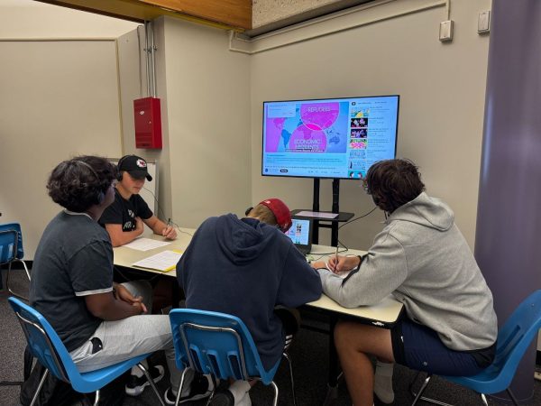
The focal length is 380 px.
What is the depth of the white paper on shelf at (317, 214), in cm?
242.9
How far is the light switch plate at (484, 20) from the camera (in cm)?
219.7
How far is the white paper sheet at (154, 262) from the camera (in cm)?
198.4
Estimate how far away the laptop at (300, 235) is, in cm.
221.9
